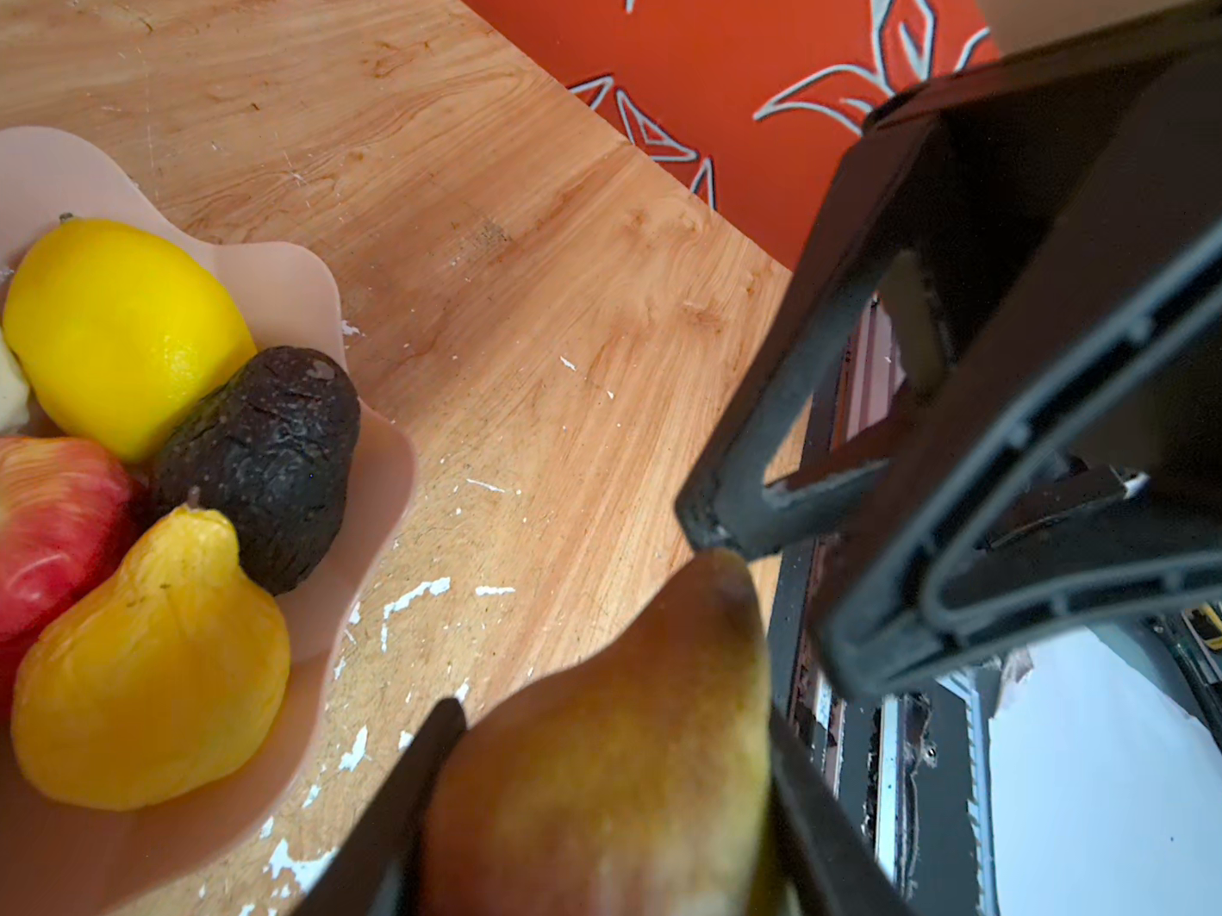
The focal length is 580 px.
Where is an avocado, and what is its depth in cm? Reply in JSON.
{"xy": [269, 464], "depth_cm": 16.7}
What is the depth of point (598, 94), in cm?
64.9
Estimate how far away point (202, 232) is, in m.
0.30
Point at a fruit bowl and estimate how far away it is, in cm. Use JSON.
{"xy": [295, 274], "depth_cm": 24.1}
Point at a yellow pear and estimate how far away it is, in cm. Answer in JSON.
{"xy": [152, 659], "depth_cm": 13.2}
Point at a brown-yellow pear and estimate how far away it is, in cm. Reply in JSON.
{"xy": [618, 758], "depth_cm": 6.4}
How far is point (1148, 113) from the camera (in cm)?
7.0
